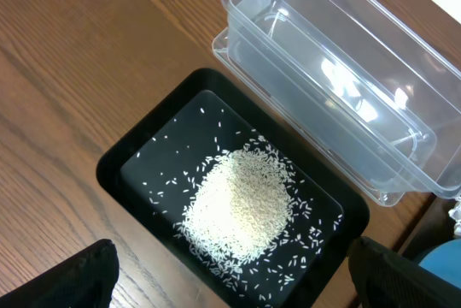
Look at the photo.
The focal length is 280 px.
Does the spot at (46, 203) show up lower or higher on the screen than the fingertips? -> higher
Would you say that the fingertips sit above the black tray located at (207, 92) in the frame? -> no
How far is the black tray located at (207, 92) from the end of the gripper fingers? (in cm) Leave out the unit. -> 30
